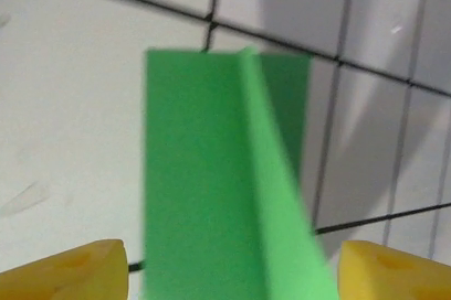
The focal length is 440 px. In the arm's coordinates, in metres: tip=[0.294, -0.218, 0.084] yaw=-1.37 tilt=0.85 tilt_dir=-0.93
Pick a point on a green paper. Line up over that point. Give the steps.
Green paper: pixel (238, 270)
Going straight down, the gripper lands at: (70, 183)
Gap right in the image ~ 0.081 m
Gap up in the image ~ -0.062 m
Image right, in the arm's axes = (cos(yaw), sin(yaw)) = (cos(-1.37), sin(-1.37)) = (0.199, -0.980)
Image up, in the arm's axes = (-sin(yaw), cos(yaw)) = (0.980, 0.199)
Move = gap right * image right + gap up * image up = 0.081 * (0.199, -0.980) + (-0.062) * (0.980, 0.199) = (-0.045, -0.092) m
Target = tip + move = (0.294, -0.218) + (-0.045, -0.092) = (0.249, -0.310) m
Length of the move = sqrt((-0.045)**2 + (-0.092)**2) = 0.102 m
Already lined up (within 0.02 m)? 0.102 >= 0.02, so no
